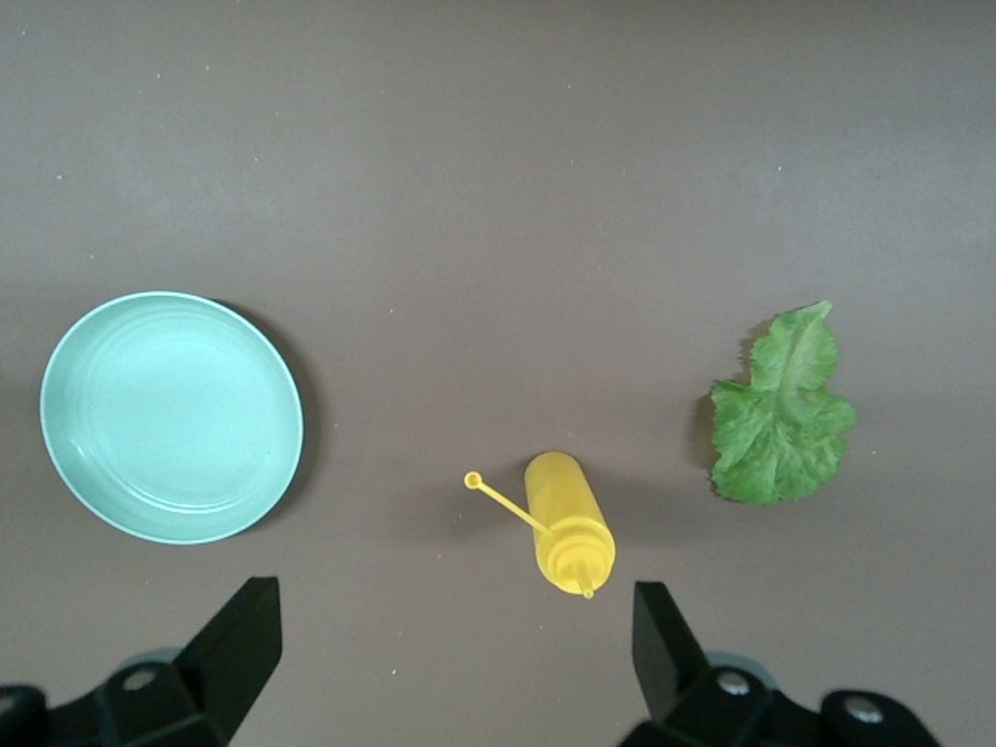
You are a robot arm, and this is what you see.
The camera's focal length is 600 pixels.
1. Panning which way, left or right, would carry the leaf out of view before it ever reaches the centre?
left
2. From the camera's view, would pushing the leaf on its left side make it slide toward the yellow squeeze bottle @ <576, 545>?
no
3. Assuming x increases rightward, does the mint-green plate @ <175, 424> have a smaller x-coordinate than the image's centre pixel?
yes
